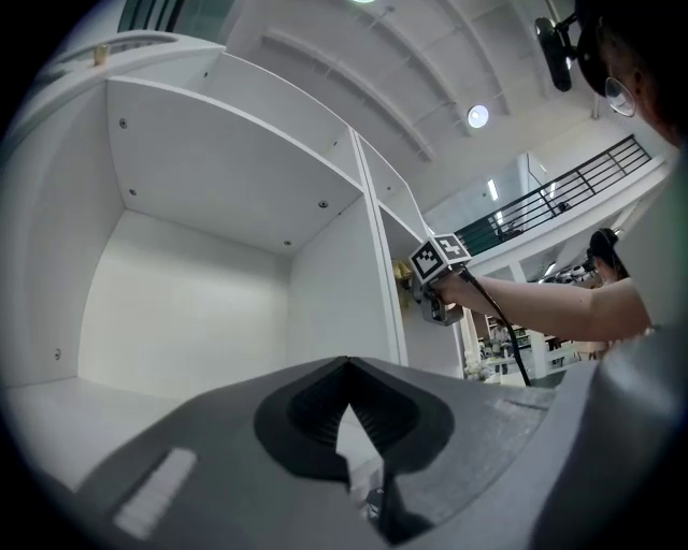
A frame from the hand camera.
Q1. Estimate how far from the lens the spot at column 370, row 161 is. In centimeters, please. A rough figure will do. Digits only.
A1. 44

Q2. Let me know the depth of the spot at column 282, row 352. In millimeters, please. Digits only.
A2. 291

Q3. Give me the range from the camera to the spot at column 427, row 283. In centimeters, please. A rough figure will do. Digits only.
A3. 27

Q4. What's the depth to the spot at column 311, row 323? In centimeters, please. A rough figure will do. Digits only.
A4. 25

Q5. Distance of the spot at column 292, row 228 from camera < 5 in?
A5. No

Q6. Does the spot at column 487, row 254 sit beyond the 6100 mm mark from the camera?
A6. No

